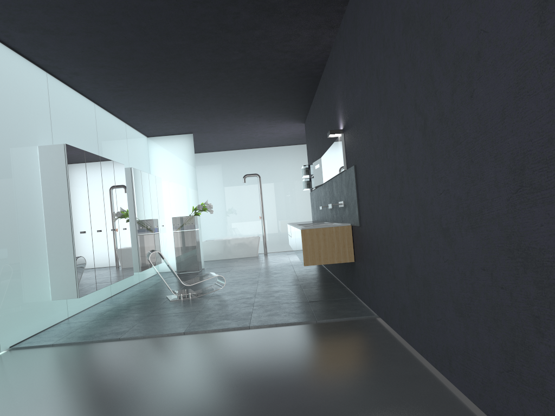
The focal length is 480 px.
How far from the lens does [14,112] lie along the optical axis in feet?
20.6

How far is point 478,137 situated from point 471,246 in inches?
25.4

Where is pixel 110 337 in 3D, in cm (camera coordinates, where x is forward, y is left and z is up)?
(576, 200, -143)

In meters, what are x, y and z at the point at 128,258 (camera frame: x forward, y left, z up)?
(9.30, 2.89, -0.78)

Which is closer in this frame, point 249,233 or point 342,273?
point 342,273

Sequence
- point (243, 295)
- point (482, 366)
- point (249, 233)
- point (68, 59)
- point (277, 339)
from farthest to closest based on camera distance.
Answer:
point (249, 233) → point (243, 295) → point (68, 59) → point (277, 339) → point (482, 366)

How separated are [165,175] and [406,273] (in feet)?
33.2

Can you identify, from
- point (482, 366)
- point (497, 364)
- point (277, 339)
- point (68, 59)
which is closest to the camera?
point (497, 364)

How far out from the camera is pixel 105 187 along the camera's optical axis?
27.5 ft

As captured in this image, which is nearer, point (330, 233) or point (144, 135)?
point (330, 233)

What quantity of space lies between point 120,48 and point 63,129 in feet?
6.33

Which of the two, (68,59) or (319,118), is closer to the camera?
(68,59)

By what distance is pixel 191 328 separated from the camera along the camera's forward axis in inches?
232

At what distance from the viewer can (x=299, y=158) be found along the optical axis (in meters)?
17.2

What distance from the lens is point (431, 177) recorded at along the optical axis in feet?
11.2

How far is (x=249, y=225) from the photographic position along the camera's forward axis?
17.2 meters

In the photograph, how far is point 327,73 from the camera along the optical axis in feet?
26.8

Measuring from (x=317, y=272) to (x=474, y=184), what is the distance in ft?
25.7

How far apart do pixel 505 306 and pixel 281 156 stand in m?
15.0

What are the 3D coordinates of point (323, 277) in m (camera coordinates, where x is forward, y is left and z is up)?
(9.54, -0.91, -1.16)

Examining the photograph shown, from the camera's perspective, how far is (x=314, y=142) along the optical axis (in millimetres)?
11149

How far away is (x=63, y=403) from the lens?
3.71 m

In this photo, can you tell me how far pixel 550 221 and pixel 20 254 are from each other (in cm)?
605
